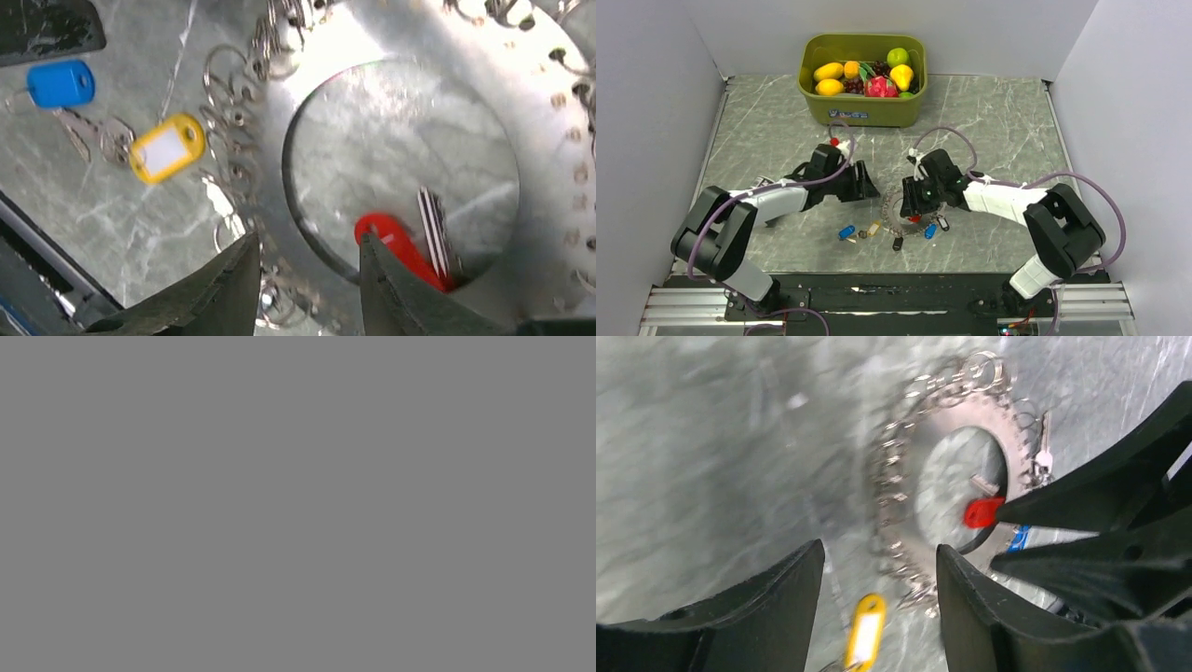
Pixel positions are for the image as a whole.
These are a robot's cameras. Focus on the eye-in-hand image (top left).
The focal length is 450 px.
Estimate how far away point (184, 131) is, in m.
0.198
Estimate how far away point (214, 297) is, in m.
0.092
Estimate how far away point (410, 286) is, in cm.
9.8
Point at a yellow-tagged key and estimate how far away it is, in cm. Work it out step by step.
Position in the image: (167, 150)
Endpoints: (154, 128), (181, 169)
Apparent span = sqrt((181 - 154)**2 + (169 - 128)**2) = 49 px
Real span ~ 2.3 cm
Distance from the camera = focal length * real span / apparent span = 450 * 2.3 / 49 = 21.1 cm
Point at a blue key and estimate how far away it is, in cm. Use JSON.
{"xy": [61, 85], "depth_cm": 22.3}
